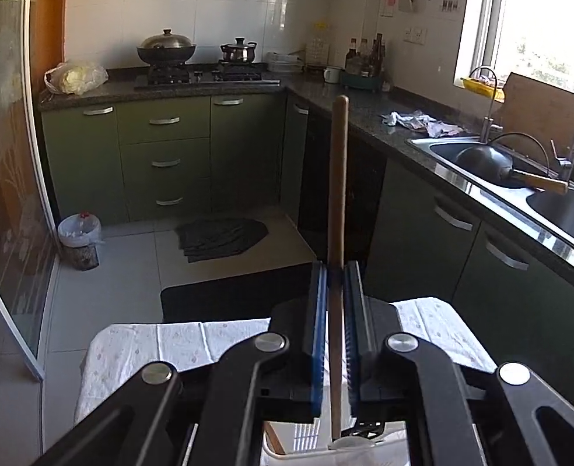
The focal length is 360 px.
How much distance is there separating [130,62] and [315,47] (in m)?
1.196

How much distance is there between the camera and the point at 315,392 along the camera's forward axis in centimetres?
7.4

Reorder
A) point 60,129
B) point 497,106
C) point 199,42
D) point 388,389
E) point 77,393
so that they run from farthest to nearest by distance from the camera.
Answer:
point 199,42
point 60,129
point 497,106
point 77,393
point 388,389

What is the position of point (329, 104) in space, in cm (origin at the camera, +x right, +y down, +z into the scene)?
(17.7, -54.5, 145.1)

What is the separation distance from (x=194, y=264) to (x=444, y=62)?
61.21 inches

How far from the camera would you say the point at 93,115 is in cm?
145.7

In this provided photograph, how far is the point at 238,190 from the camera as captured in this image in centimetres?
199.0

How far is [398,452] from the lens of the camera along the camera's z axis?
257 millimetres

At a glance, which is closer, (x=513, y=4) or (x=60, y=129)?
(x=513, y=4)

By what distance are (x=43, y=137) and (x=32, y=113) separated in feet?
0.616

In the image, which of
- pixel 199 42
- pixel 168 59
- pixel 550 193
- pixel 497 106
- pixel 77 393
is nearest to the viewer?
pixel 550 193

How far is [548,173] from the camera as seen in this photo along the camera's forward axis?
0.843 m

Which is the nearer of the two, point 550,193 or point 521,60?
point 550,193

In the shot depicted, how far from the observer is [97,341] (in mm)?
475

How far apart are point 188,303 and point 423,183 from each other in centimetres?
110.0

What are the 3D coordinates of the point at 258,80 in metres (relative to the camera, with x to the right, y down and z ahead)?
(-0.168, -0.802, 1.781)

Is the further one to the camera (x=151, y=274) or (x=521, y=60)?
(x=151, y=274)

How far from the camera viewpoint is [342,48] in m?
1.987

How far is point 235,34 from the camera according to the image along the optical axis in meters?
1.979

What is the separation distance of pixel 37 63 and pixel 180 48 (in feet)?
2.509

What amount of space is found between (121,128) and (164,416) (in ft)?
5.753

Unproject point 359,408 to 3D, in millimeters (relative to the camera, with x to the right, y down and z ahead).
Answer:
(14, 39, 71)

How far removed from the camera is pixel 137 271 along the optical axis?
5.481 feet
